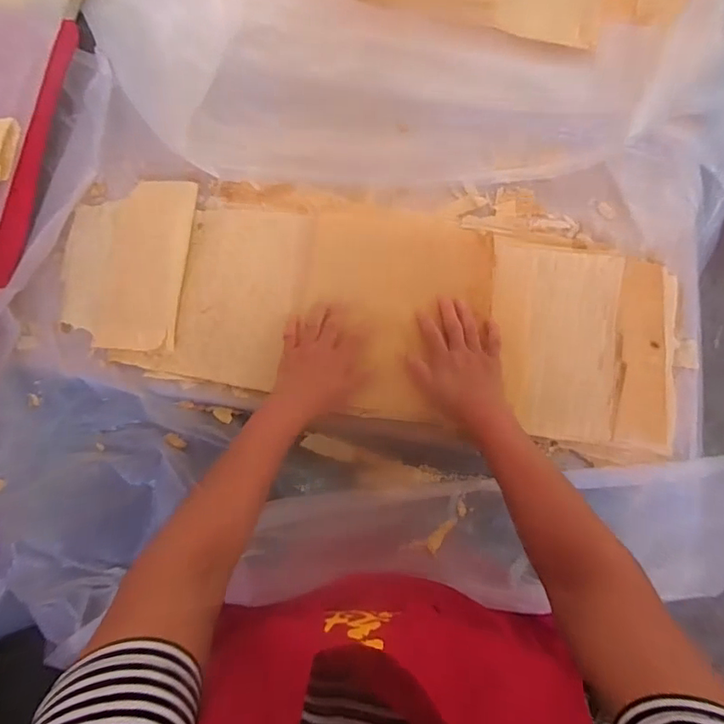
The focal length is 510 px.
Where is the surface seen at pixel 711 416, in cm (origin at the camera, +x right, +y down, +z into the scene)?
(84.3, 13.2, 121.8)

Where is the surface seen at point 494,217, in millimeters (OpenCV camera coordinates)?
(198, -216, 754)

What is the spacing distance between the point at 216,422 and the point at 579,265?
1.775 feet

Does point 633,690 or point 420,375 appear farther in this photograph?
point 420,375

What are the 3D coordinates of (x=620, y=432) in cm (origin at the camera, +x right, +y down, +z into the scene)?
(33.4, 9.1, 65.3)

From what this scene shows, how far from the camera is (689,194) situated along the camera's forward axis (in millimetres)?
792

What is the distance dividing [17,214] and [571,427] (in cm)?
78.3

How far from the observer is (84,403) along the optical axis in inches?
27.91

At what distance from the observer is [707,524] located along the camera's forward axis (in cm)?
65.7

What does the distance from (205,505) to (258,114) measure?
0.601 m

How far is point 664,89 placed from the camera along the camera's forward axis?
0.716 m

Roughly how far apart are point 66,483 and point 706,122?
42.43 inches

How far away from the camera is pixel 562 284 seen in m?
0.694

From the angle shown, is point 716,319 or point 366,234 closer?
point 366,234

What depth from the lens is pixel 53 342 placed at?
2.331ft

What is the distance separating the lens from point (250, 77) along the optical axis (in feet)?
2.516

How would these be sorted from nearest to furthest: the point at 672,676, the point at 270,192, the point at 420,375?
the point at 672,676
the point at 420,375
the point at 270,192

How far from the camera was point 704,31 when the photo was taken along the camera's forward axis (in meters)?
0.697

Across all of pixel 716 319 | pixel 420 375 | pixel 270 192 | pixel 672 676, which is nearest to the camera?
pixel 672 676

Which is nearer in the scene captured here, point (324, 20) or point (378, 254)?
point (378, 254)

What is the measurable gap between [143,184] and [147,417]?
0.350 meters

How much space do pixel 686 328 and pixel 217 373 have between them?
657 mm

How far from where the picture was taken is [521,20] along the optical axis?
0.840m
